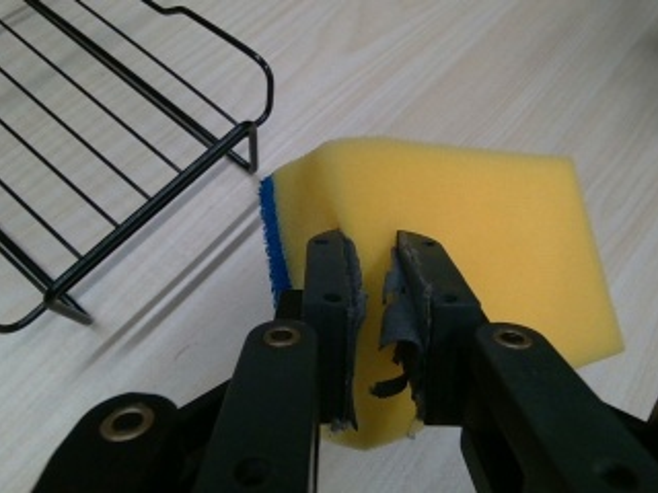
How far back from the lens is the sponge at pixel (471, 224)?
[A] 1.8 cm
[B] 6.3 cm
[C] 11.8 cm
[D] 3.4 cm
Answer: C
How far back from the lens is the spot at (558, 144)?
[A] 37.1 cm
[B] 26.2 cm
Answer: B
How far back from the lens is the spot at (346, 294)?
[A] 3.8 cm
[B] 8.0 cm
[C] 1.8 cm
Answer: B
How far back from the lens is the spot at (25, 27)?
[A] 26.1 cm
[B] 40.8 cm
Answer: A
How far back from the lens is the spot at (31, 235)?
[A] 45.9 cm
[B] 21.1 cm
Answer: B
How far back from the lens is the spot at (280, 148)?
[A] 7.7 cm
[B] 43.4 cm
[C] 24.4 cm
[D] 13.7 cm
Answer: C
